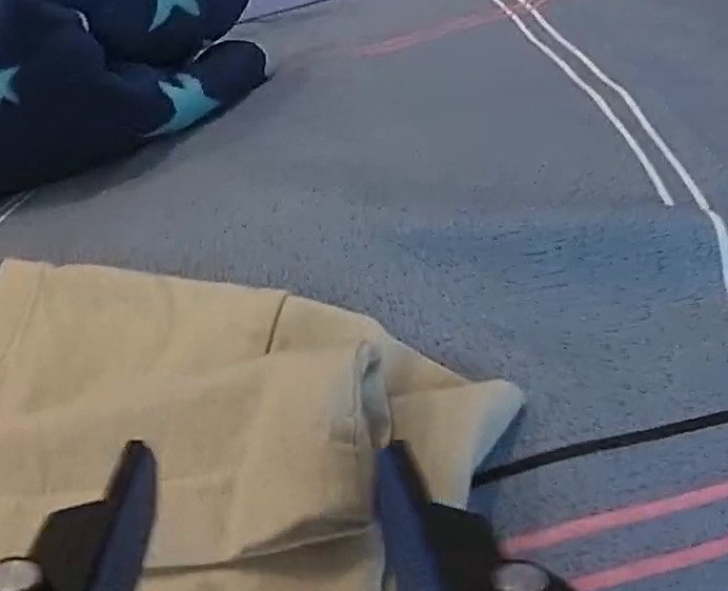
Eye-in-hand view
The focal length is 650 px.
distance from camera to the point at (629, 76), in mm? 272 millimetres
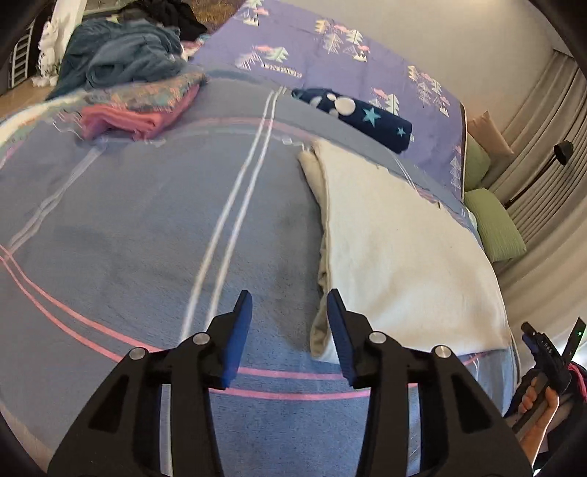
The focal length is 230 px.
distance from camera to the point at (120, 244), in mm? 143 millimetres
